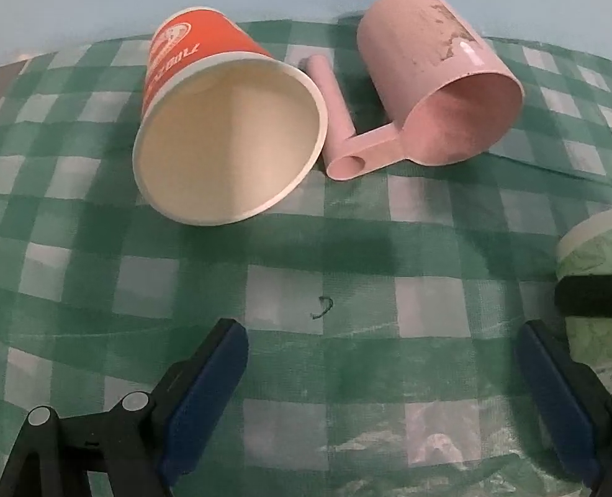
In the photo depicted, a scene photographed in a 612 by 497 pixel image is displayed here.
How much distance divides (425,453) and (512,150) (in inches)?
7.68

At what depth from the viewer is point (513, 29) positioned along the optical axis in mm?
273

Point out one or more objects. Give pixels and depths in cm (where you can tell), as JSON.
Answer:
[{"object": "pink handled cup", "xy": [438, 91]}, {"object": "orange paper cup", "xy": [223, 129], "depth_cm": 18.6}]

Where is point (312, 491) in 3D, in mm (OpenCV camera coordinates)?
(-2, 105, 141)

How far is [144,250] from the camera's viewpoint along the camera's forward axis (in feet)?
0.61

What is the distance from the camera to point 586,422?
0.06m

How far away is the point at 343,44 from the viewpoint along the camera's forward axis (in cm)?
25.9

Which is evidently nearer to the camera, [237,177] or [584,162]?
[237,177]

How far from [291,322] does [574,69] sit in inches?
13.74

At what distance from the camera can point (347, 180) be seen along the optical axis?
0.673 feet

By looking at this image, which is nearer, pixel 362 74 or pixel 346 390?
pixel 346 390

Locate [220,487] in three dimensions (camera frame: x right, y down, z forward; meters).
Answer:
(-0.042, 0.104, 0.141)

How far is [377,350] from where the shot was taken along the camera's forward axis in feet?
0.55

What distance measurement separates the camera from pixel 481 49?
157 millimetres

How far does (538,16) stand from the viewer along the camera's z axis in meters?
0.26

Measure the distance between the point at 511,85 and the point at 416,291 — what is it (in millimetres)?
119

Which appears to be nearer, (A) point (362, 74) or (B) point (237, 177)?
(B) point (237, 177)

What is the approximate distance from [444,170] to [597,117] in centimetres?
18.2
